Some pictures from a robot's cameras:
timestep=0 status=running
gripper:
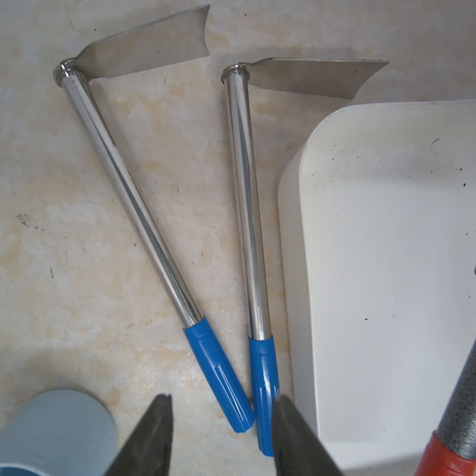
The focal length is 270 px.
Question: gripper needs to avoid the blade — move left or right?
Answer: Right.

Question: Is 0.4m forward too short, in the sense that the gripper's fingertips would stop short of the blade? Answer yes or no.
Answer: No.

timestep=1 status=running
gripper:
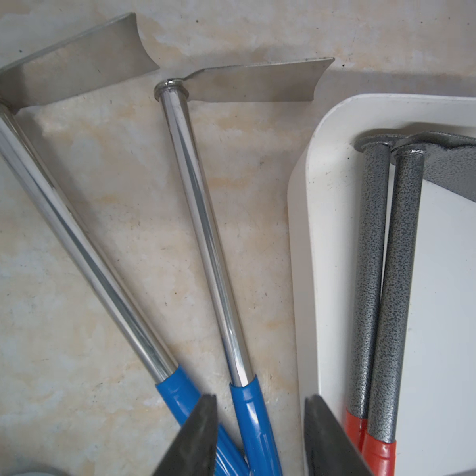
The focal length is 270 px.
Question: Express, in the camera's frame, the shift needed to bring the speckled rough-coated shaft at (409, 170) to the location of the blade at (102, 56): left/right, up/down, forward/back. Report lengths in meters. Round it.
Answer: 0.24m left, 0.07m up and 0.03m back.

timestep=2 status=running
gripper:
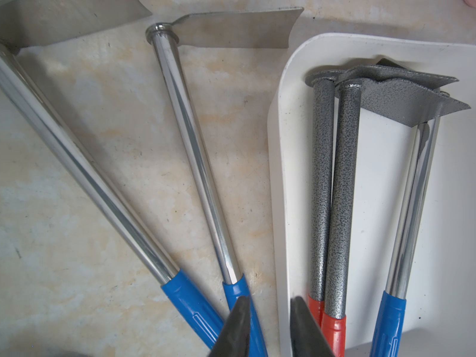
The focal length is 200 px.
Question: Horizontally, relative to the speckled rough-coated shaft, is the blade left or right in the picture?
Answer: Left.

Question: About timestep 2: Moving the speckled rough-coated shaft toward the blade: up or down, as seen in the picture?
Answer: Up.

